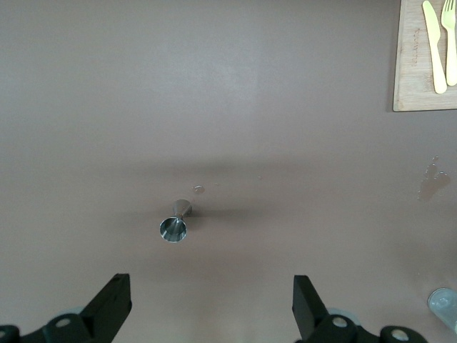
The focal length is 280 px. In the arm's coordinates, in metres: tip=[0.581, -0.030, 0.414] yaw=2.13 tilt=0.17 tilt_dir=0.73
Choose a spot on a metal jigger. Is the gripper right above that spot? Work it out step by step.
Metal jigger: at (173, 230)
Spot straight below the gripper: (219, 153)
Error right in the image ≈ -0.085 m
Error up in the image ≈ -0.119 m
Image right, in the arm's axes = (cos(yaw), sin(yaw)) = (cos(2.13), sin(2.13)) = (-0.531, 0.848)
Image up, in the arm's axes = (-sin(yaw), cos(yaw)) = (-0.848, -0.531)
Move = error right · image right + error up · image up = -0.085 · (-0.531, 0.848) + (-0.119) · (-0.848, -0.531) = (0.146, -0.009) m
New position = tip + move = (0.581, -0.030) + (0.146, -0.009) = (0.727, -0.039) m
Length of the move = √(0.146² + (-0.009)²) = 0.146 m
Lined up (within 0.02 m)? 0.146 ≥ 0.02, so no
